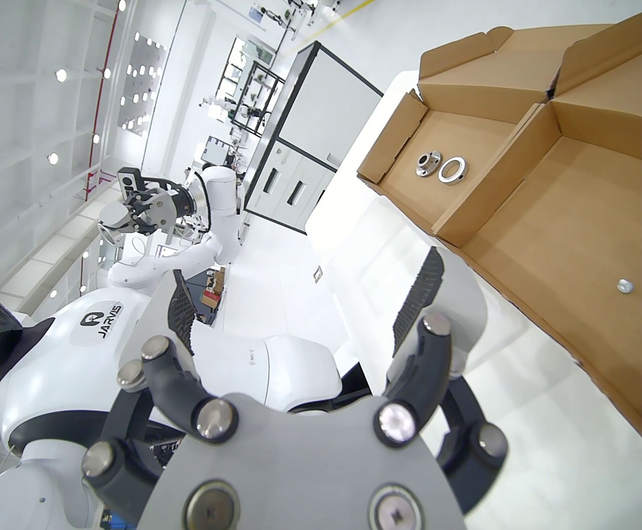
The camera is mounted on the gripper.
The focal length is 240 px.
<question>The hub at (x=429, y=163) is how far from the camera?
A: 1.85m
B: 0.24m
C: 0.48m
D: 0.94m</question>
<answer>C: 0.48m</answer>
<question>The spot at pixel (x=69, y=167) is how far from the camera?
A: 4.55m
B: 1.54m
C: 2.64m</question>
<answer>A: 4.55m</answer>
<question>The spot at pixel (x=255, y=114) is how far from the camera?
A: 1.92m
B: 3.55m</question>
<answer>B: 3.55m</answer>
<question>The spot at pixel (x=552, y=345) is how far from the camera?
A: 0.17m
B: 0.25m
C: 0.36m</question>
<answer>B: 0.25m</answer>
